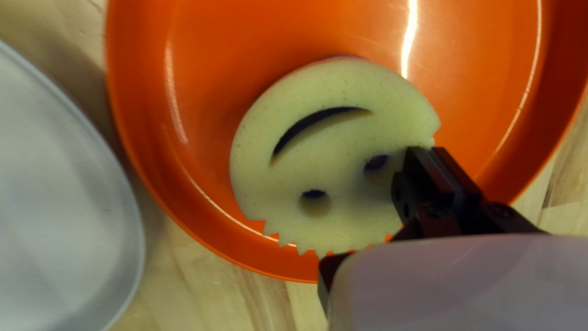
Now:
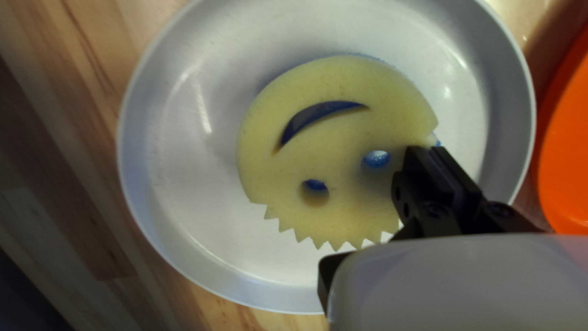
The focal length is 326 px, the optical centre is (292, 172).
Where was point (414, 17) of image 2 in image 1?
out of view
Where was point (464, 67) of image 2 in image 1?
[12, 69]
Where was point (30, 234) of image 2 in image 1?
out of view
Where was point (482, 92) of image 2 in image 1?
[56, 99]
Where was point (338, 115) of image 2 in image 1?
moved
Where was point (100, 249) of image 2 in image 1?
out of view
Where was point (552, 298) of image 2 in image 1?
on the gripper
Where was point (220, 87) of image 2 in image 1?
out of view
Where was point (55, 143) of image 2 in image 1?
out of view
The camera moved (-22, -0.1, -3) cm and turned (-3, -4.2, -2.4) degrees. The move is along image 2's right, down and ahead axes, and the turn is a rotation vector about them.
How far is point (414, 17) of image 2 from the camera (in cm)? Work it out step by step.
Same point in image 1: out of view, so can't triangulate
Depth ≈ 17.4 cm
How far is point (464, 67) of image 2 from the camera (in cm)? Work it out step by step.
Same point in image 1: (12, 69)
Lens distortion: small
Without the rotation = (12, 69) rotated by (3, 4.2, 2.4) degrees = (51, 46)
Shift in x = 51 - 464 = -413 px
Pixels from centre = 51 - 292 = -241 px
Depth = (focal length · move right - pixels from centre · move ahead) / shift = (326 · (-22) - (-241) · (-3)) / (-413) = (-7172 - 723) / (-413) = -7895 / (-413) = 19.1 cm
